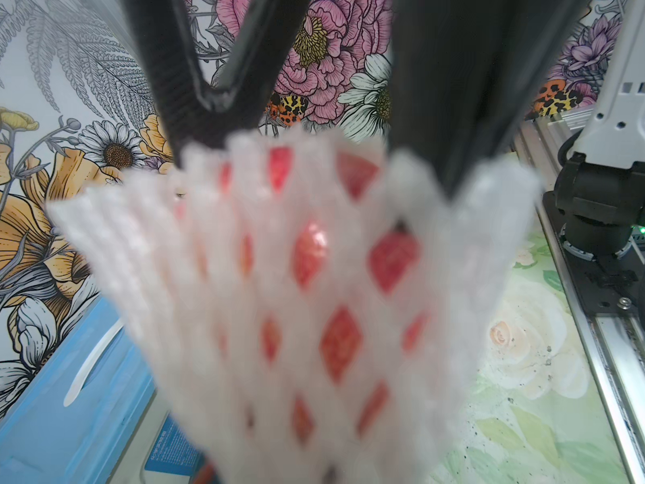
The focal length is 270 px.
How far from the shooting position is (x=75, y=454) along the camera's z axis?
296mm

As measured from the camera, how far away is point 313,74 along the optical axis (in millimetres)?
590

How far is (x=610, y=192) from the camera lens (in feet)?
0.842

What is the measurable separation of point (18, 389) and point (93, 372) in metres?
0.206

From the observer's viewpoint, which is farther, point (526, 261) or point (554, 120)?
point (554, 120)

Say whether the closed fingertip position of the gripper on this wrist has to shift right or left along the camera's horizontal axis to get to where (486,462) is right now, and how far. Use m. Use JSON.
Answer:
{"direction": "right", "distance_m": 0.164}

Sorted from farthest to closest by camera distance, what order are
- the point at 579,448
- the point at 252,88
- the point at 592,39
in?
the point at 592,39 → the point at 579,448 → the point at 252,88

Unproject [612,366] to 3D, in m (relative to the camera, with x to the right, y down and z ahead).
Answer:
(0.309, 0.124, 0.274)

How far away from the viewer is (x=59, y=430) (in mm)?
331

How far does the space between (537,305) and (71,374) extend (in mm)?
620

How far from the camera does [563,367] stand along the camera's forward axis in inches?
11.40

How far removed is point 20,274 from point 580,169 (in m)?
0.786

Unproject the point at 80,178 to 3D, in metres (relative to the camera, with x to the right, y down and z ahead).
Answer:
(-0.457, -0.113, 0.544)

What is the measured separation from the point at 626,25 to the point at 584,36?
13.88 inches

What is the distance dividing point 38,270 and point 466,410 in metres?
0.675

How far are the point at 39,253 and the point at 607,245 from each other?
0.839 m

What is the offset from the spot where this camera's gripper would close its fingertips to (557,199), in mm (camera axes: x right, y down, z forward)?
(263, -94, 196)

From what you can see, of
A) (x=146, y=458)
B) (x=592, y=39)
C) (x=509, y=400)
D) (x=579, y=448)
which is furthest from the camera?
(x=592, y=39)

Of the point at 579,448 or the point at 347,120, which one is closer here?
the point at 579,448

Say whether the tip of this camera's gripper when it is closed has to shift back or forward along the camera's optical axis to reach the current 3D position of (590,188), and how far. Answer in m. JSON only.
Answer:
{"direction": "forward", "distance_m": 0.168}

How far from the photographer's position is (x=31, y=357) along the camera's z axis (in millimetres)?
469

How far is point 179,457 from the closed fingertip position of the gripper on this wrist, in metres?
0.381

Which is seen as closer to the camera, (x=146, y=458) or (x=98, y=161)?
(x=146, y=458)

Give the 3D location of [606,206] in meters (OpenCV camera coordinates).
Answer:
(0.299, -0.035, 0.265)

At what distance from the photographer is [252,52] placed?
0.066 m

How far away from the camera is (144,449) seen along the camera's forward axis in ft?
1.059

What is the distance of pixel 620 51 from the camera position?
204 mm
